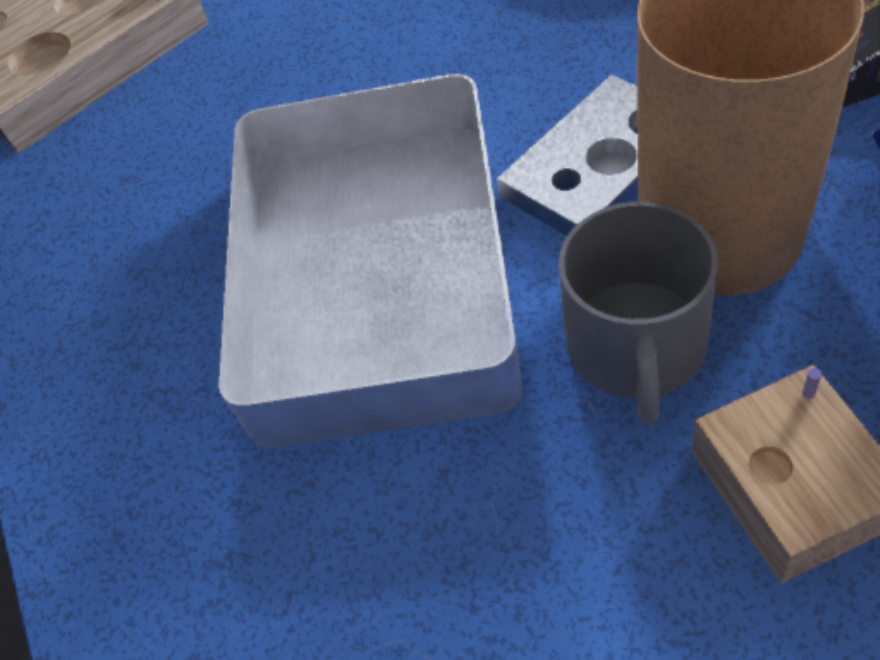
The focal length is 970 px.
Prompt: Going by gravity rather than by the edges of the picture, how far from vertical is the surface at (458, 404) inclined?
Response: 0 deg.

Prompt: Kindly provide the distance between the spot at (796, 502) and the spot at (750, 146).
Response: 0.177m.

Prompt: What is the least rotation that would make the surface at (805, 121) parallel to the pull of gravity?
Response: 0 deg.

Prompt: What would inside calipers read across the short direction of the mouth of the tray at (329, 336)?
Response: 0.165m.

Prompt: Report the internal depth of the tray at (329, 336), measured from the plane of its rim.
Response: 0.049m.

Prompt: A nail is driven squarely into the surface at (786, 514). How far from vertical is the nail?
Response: 0 deg.

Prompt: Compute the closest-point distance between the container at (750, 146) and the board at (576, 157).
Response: 0.010m.

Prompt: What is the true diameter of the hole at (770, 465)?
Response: 0.021m.

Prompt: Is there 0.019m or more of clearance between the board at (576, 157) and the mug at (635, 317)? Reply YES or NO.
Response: YES.

